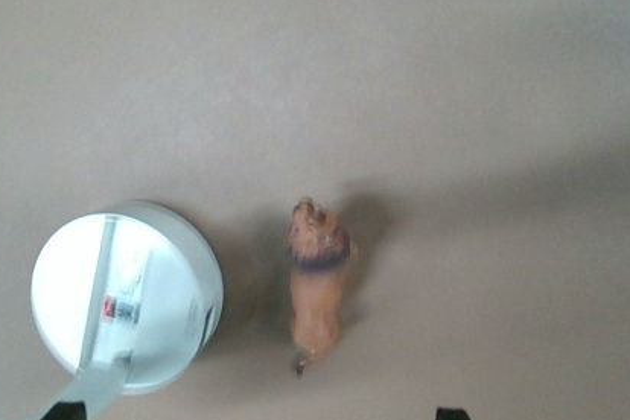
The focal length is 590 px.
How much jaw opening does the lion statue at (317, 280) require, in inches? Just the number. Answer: 1.2
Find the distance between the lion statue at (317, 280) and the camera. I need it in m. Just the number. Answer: 0.307
